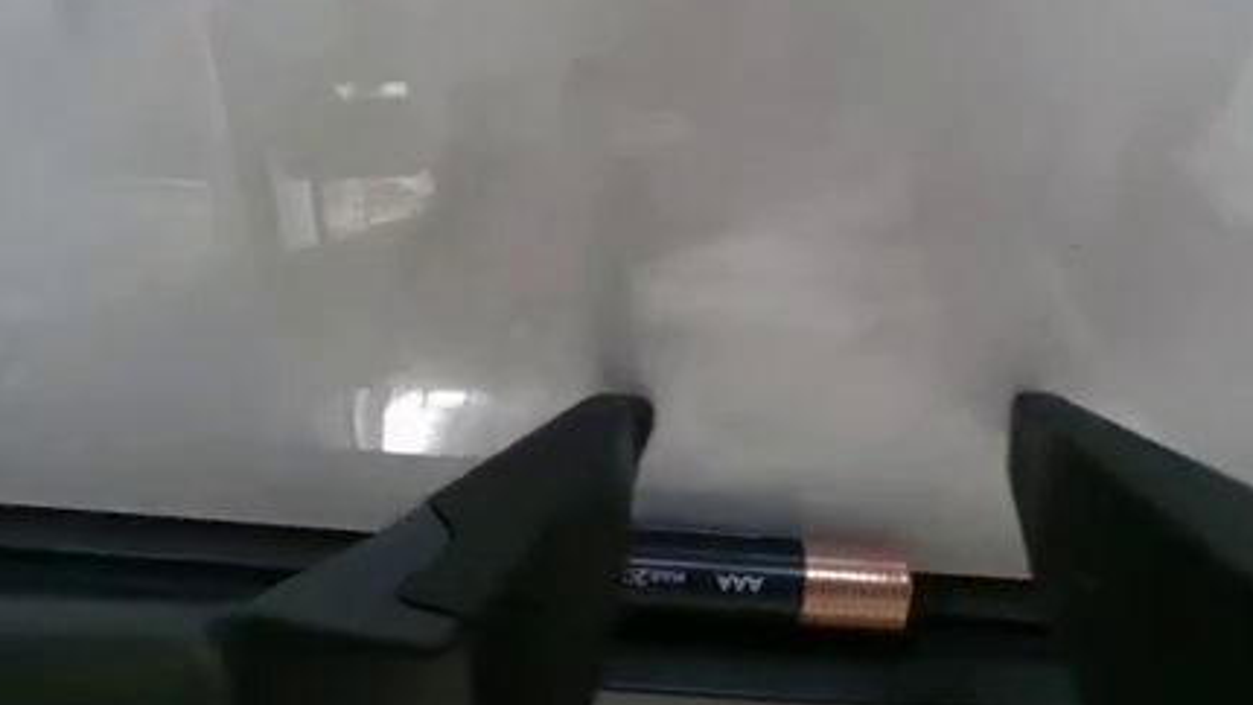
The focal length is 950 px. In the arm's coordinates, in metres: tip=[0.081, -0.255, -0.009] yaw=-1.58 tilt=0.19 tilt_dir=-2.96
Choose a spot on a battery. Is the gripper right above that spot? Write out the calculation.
Battery: pixel (767, 581)
Spot straight below the gripper: (789, 417)
Offset right in the image ≈ -0.003 m
Offset up in the image ≈ -0.019 m
Image right, in the arm's axes = (cos(yaw), sin(yaw)) = (cos(-1.58), sin(-1.58)) = (-0.009, -1.000)
Image up, in the arm's axes = (-sin(yaw), cos(yaw)) = (1.000, -0.009)
Move = offset right × image right + offset up × image up = -0.003 × (-0.009, -1.000) + (-0.019) × (1.000, -0.009) = (-0.019, 0.003) m
New position = tip + move = (0.081, -0.255) + (-0.019, 0.003) = (0.062, -0.252) m
Distance to move = √((-0.019)² + 0.003²) = 0.019 m
Lined up (within 0.02 m)? 0.019 < 0.02, so yes
